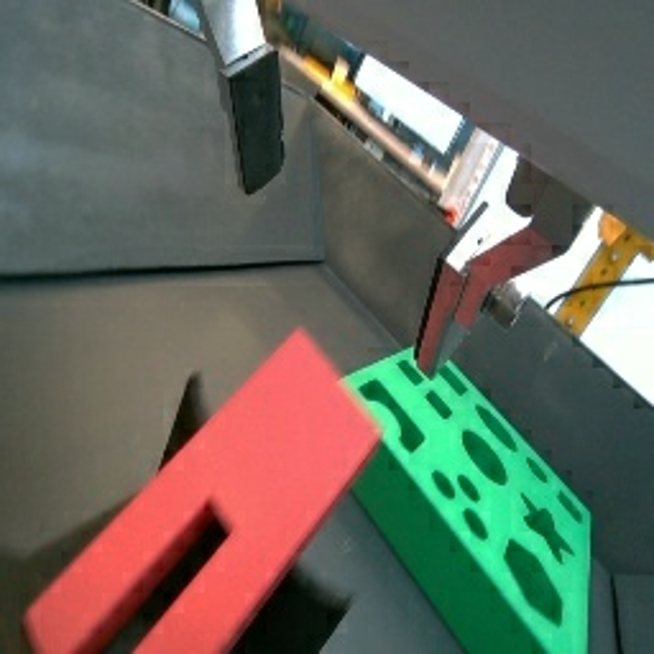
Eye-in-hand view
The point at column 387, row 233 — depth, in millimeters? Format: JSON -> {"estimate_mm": 605}
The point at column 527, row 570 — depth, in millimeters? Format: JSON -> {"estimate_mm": 328}
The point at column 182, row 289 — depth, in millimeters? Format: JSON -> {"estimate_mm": 403}
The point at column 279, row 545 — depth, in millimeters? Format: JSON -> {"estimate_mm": 172}
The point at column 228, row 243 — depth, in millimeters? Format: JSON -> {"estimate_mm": 475}
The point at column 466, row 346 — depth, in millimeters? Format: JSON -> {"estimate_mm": 557}
